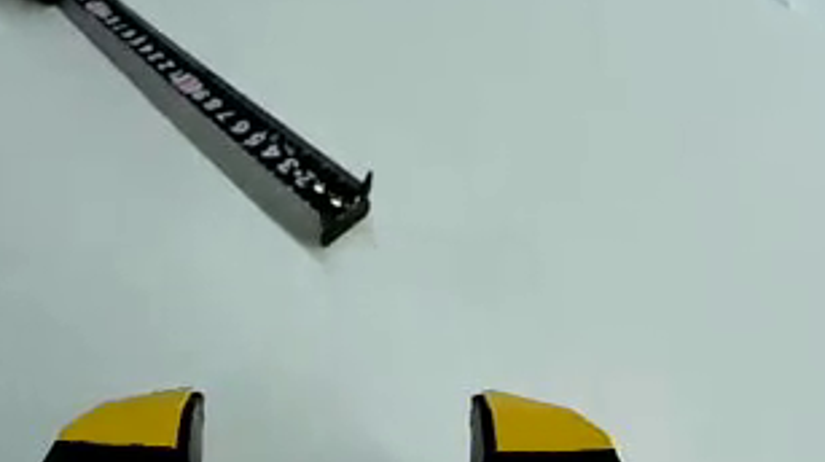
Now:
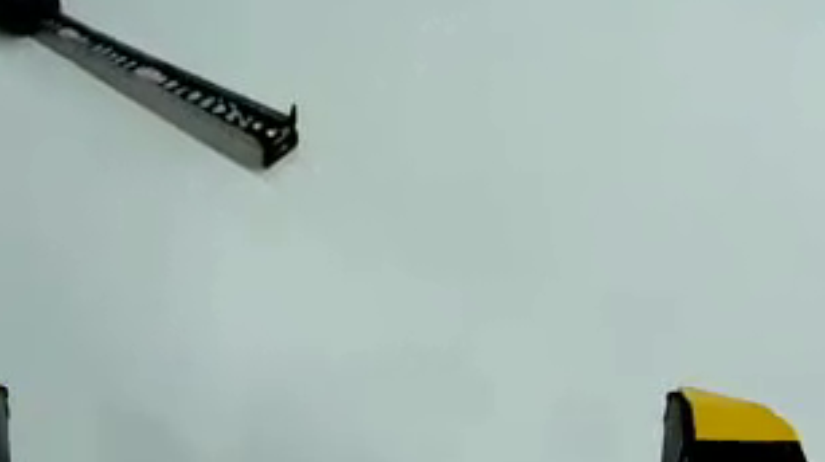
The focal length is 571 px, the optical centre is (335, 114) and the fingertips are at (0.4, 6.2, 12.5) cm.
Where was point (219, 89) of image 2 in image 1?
[274, 124]
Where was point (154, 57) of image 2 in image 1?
[196, 61]
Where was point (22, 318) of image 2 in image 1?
[22, 406]
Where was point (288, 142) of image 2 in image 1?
[355, 215]
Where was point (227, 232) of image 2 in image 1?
[268, 335]
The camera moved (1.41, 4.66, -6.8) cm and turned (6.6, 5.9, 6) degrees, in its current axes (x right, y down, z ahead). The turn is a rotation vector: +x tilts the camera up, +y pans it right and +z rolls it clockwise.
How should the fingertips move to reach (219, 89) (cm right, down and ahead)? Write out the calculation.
In image 1: (274, 124)
Lens distortion: small
With the camera's turn undone = (274, 124) rotated by (-6.6, -5.9, -6) degrees = (218, 201)
Shift in y = 201 - 89 = 112 px
Pixels from centre = 201 - 114 = 87 px
Depth = (focal length * move down - pixels from centre * move ahead) / shift = (571 * 4.66 - 87 * (-6.8)) / 112 = (2660.86 - (-591.6)) / 112 = 3252.46 / 112 = 29.0 cm
Right of the camera = (x - centre x) * depth / focal length = (219 - 335) * 29.0 / 571 = -5.9 cm
Down from the camera = (y - centre y) * depth / focal length = (89 - 114) * 29.0 / 571 = -1.3 cm
From the fingertips = (right, down, depth) - fingertips = (-5.9, -1.3, 29.0) - (0.4, 6.2, 12.5) = (-6.3, -7.5, 16.5) cm
Is that point where the fingertips would close? no
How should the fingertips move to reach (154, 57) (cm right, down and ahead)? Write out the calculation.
In image 1: (196, 61)
Lens distortion: small
With the camera's turn undone = (196, 61) rotated by (-6.6, -5.9, -6) degrees = (131, 145)
Shift in y = 145 - 57 = 88 px
Pixels from centre = 145 - 114 = 31 px
Depth = (focal length * move down - pixels from centre * move ahead) / shift = (571 * 4.66 - 31 * (-6.8)) / 88 = (2660.86 - (-210.8)) / 88 = 2871.66 / 88 = 32.6 cm
Right of the camera ~ -10.7 cm
Down from the camera ~ -3.4 cm
From the fingertips = (right, down, depth) - fingertips = (-10.7, -3.4, 32.6) - (0.4, 6.2, 12.5) = (-11.1, -9.6, 20.1) cm
Is that point where the fingertips would close? no
